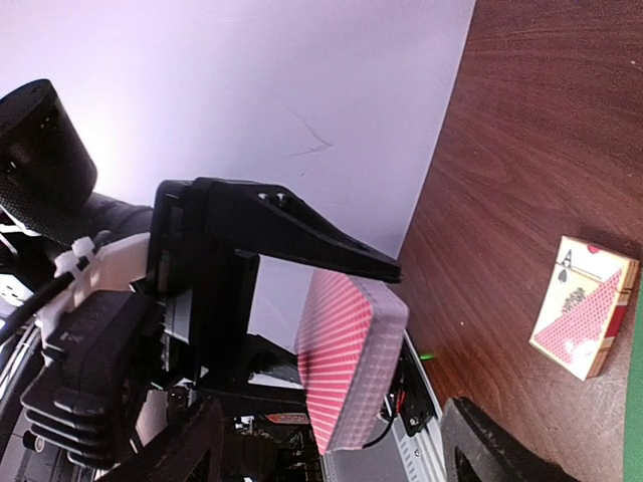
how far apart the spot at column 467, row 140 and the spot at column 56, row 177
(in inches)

I'd say 16.3 inches.

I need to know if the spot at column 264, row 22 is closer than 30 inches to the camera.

Yes.

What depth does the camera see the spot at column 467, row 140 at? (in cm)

I'd say 39.0 centimetres.

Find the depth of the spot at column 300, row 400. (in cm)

14.2 centimetres.

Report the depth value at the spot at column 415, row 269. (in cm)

Roughly 49.5 centimetres from the viewpoint.

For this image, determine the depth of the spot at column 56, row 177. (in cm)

Its depth is about 12.1 centimetres.

